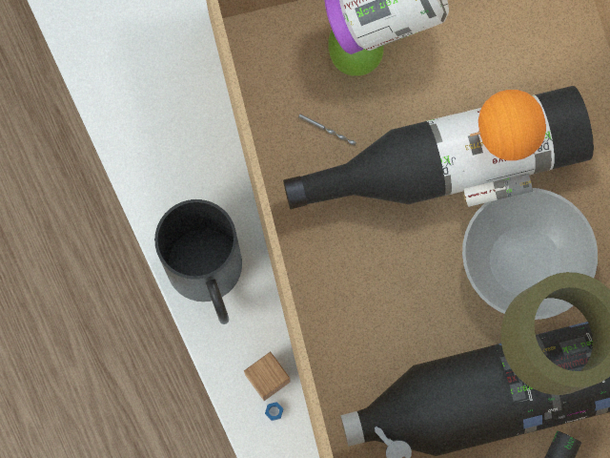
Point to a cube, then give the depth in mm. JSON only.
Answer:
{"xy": [267, 376], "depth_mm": 1476}

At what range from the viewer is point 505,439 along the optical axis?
4.883ft

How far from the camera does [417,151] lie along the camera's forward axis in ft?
4.852

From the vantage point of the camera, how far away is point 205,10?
1.599 m

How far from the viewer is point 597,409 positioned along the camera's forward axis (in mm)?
1433

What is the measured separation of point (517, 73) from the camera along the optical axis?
1.577 m

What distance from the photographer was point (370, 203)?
60.84 inches

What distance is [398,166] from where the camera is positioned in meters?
1.479

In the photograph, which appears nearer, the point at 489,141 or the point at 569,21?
the point at 489,141

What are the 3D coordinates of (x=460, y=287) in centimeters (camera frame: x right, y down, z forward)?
(15.5, 5.8, 152.4)

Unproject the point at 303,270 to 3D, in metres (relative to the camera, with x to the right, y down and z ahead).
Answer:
(-0.001, 0.041, 1.530)

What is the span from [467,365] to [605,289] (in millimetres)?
147

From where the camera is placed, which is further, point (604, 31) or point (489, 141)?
point (604, 31)

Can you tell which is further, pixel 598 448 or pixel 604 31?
pixel 604 31

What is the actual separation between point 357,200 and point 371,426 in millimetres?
241

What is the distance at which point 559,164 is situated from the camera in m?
1.508

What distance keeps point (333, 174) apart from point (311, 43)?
16.5 cm

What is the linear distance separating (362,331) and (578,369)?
0.724 feet
